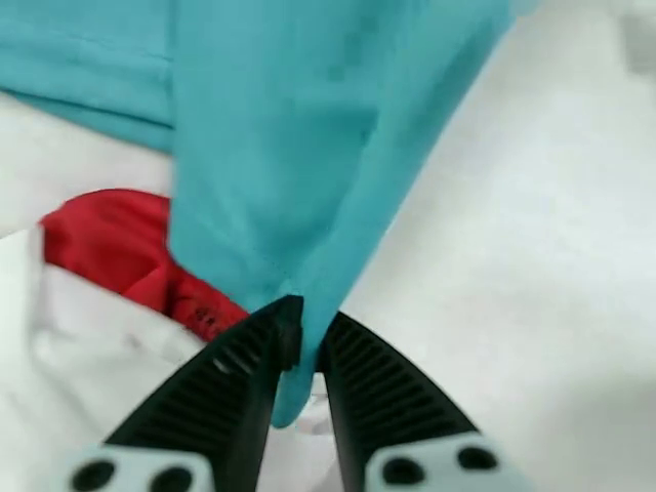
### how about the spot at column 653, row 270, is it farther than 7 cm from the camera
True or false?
true

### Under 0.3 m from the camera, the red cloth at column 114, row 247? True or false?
true

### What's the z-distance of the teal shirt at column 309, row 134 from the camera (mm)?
approx. 139 mm

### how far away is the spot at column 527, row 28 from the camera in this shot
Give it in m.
approx. 0.126 m

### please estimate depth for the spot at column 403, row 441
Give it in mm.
approx. 81 mm

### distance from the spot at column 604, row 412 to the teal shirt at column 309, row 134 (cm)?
approx. 14.4 cm

